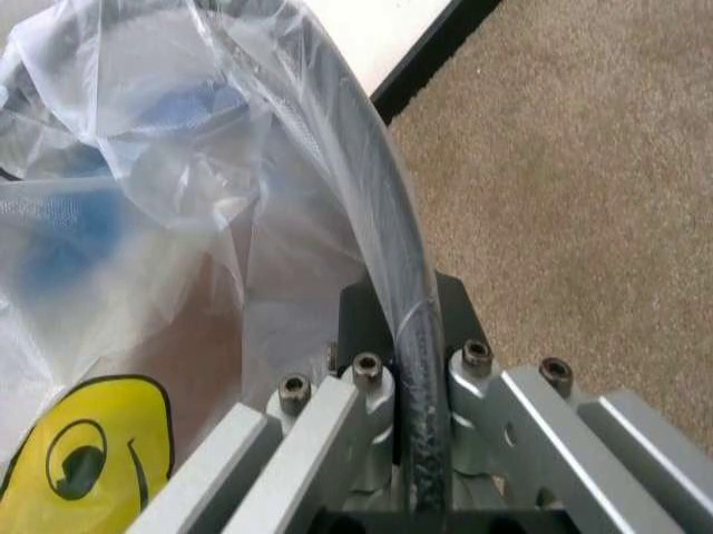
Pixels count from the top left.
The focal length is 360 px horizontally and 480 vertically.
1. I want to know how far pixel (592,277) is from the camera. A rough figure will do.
34 cm
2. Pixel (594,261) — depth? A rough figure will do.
34 cm
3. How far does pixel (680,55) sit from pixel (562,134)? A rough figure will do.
11 cm
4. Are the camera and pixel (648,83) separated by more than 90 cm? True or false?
false
